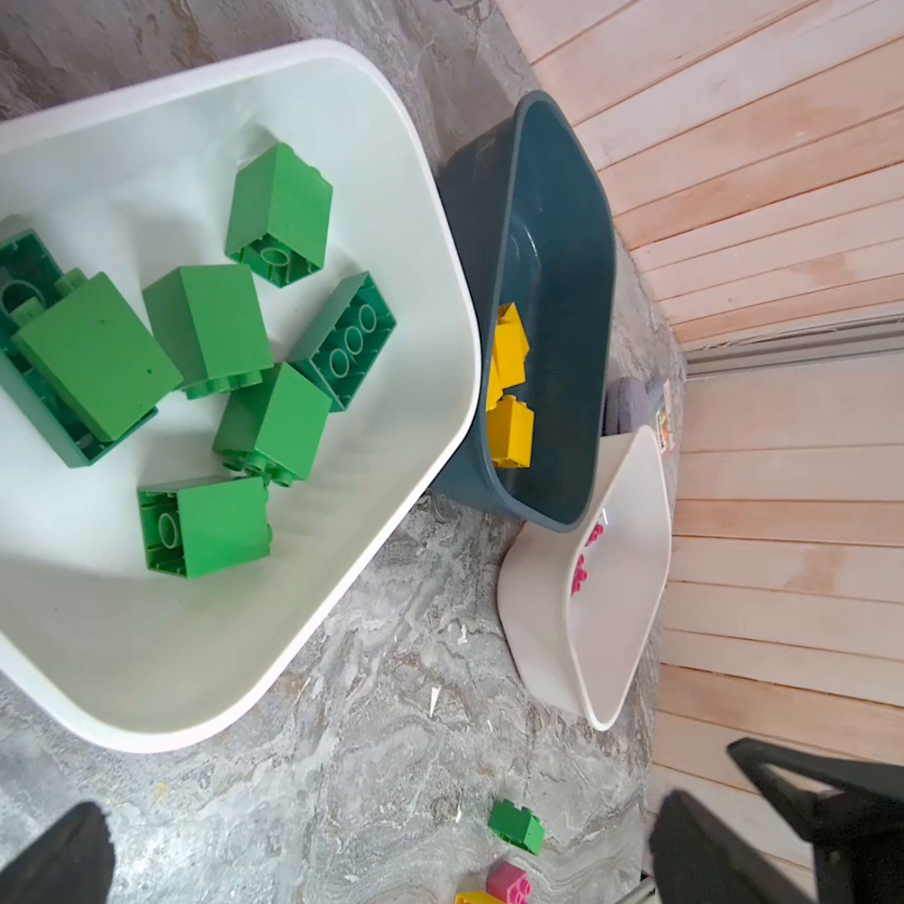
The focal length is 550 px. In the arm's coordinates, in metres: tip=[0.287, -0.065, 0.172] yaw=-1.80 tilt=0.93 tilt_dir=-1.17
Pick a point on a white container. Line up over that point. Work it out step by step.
White container: pixel (145, 654)
Spot straight below the gripper: (119, 705)
Gap right in the picture: about 0.028 m
Gap up in the picture: about 0.003 m
Picture right, in the arm's axes = (cos(yaw), sin(yaw)) = (cos(-1.80), sin(-1.80)) = (-0.227, -0.974)
Picture up, in the arm's axes = (-sin(yaw), cos(yaw)) = (0.974, -0.227)
Move = gap right * picture right + gap up * picture up = 0.028 * (-0.227, -0.974) + 0.003 * (0.974, -0.227) = (-0.003, -0.028) m
Goal = tip + move = (0.287, -0.065) + (-0.003, -0.028) = (0.284, -0.093) m
Distance to move = sqrt((-0.003)^2 + (-0.028)^2) = 0.028 m
Lined up to begin with (within 0.02 m)? 0.028 >= 0.02, so no
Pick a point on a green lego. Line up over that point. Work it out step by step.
Green lego: pixel (277, 232)
Spot straight below the gripper: (119, 705)
Gap right in the picture: about 0.071 m
Gap up in the picture: about 0.163 m
Picture right, in the arm's axes = (cos(yaw), sin(yaw)) = (cos(-1.80), sin(-1.80)) = (-0.227, -0.974)
Picture up, in the arm's axes = (-sin(yaw), cos(yaw)) = (0.974, -0.227)
Move = gap right * picture right + gap up * picture up = 0.071 * (-0.227, -0.974) + 0.163 * (0.974, -0.227) = (0.143, -0.106) m
Goal = tip + move = (0.287, -0.065) + (0.143, -0.106) = (0.430, -0.171) m
Distance to move = sqrt(0.143^2 + (-0.106)^2) = 0.178 m
Lined up to begin with (within 0.02 m)? 0.178 >= 0.02, so no
